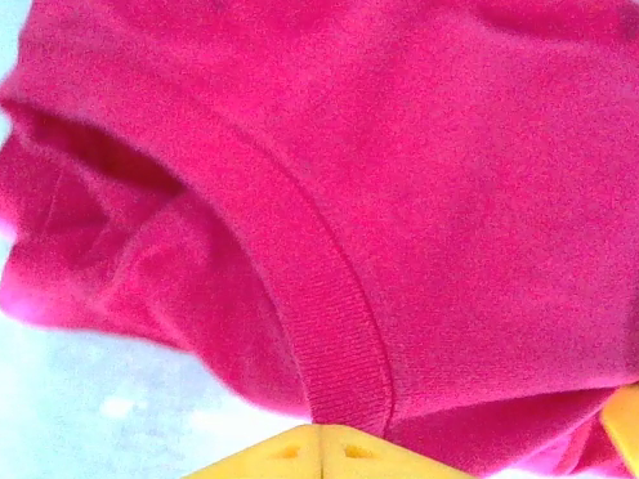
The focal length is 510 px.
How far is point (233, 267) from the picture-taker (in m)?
0.18

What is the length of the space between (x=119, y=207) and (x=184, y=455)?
0.11m

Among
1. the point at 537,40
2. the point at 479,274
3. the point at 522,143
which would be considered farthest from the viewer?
the point at 537,40

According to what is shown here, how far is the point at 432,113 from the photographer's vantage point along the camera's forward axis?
0.604 ft

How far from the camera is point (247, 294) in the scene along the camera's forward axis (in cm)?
17.4

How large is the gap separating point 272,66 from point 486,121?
7.9 centimetres

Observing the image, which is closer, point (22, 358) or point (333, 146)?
point (333, 146)

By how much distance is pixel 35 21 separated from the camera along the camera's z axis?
0.18 m

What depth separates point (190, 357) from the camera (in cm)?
21.6

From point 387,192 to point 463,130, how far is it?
0.132 feet

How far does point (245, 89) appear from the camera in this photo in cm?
17.0

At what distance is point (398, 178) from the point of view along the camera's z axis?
0.17 meters

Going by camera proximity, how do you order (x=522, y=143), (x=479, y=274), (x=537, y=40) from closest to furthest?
1. (x=479, y=274)
2. (x=522, y=143)
3. (x=537, y=40)

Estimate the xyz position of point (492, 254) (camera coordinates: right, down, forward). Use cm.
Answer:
(5.8, 0.5, 16.9)

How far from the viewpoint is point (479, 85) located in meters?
0.19

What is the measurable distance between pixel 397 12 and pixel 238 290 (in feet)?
0.39

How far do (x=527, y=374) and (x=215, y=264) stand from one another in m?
0.11

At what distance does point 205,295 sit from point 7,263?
0.08 m

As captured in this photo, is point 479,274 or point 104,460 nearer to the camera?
point 479,274

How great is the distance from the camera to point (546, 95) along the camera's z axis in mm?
194

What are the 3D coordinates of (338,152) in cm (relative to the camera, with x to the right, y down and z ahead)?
(0.6, -2.9, 16.9)

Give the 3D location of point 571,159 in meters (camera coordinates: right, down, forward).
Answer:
(0.092, -0.029, 0.185)

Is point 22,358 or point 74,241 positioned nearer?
point 74,241
